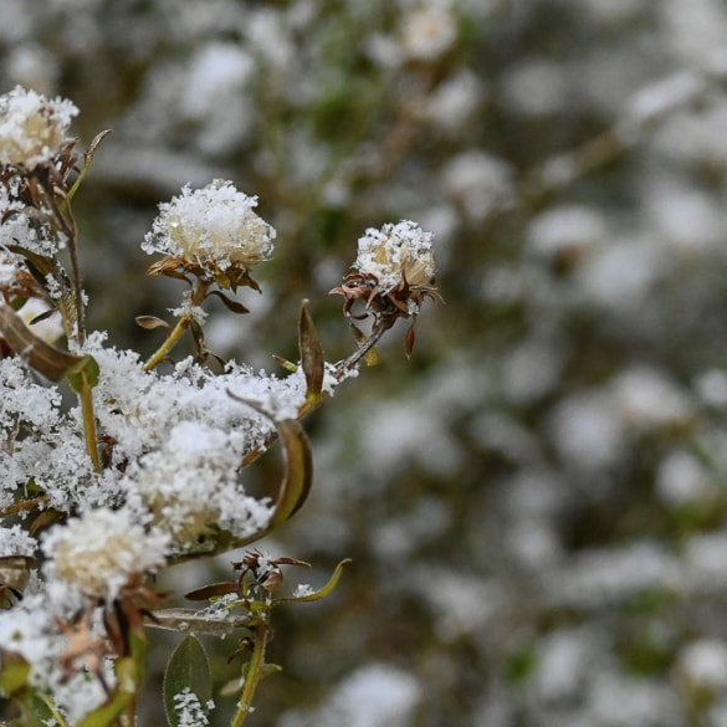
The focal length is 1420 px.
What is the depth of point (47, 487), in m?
0.14
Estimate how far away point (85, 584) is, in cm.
12.1
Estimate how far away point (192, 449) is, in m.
0.13
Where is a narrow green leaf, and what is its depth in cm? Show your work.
Position in the image: (291, 476)
Edge pixels: (270, 532), (302, 425)
Apparent size = √((302 − 270)² + (532 − 425)²) = 112 px
Real size ≈ 1.0 cm
Distance from the camera = focal length × real size / apparent size = 1420 × 1.0 / 112 = 12.7 cm
